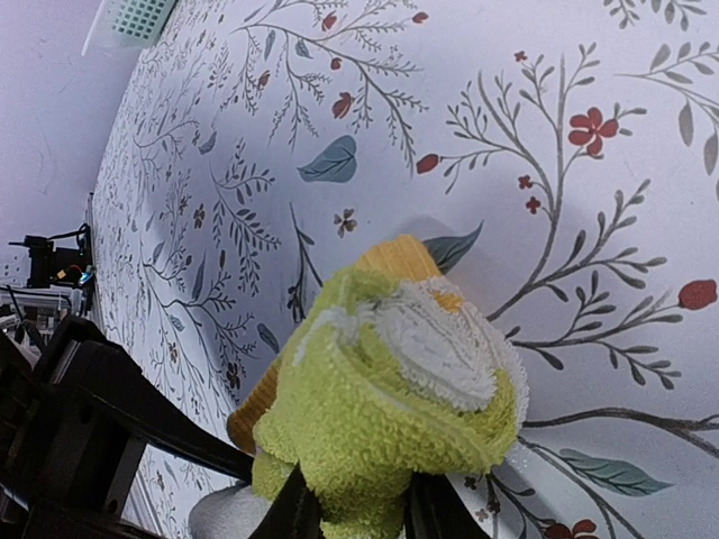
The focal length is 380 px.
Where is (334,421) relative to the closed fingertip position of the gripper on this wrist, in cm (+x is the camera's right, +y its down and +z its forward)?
(-0.6, -2.4, -2.7)

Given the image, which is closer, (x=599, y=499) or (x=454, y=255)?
(x=599, y=499)

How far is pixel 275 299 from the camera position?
0.161m

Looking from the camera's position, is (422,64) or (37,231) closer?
(422,64)

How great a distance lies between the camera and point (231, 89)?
22.0 cm

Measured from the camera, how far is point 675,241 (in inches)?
2.60

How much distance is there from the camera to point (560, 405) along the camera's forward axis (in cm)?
8.1

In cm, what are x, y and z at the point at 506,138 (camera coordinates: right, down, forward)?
(4.0, -3.6, 9.7)

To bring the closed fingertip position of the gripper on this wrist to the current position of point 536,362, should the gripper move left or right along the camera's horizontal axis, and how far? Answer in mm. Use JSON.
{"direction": "right", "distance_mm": 42}

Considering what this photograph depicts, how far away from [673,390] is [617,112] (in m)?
0.068

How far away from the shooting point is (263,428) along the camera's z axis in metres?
0.094

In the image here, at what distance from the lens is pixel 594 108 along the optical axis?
0.263ft

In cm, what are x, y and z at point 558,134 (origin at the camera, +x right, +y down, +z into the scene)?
(5.2, -3.5, 8.7)

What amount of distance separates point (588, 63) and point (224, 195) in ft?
0.611

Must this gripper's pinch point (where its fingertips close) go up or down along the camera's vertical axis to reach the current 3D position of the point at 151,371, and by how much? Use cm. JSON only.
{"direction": "down", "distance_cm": 3.3}

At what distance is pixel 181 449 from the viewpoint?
113 mm

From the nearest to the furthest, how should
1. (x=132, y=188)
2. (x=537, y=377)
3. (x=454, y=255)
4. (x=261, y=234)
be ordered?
(x=537, y=377)
(x=454, y=255)
(x=261, y=234)
(x=132, y=188)

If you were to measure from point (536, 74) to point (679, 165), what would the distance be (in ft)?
0.154

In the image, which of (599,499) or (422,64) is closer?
(599,499)

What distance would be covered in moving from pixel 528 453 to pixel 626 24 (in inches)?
4.67

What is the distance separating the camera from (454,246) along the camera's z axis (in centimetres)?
10.6

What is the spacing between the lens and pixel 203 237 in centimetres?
21.8

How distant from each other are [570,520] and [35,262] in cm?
70.9

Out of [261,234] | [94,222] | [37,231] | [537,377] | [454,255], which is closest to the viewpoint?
[537,377]

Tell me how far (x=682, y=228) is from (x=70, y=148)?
0.903 m

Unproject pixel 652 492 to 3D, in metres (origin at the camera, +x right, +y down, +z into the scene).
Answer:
(0.068, 0.053, 0.061)

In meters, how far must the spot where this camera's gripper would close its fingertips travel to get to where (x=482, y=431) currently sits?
0.040
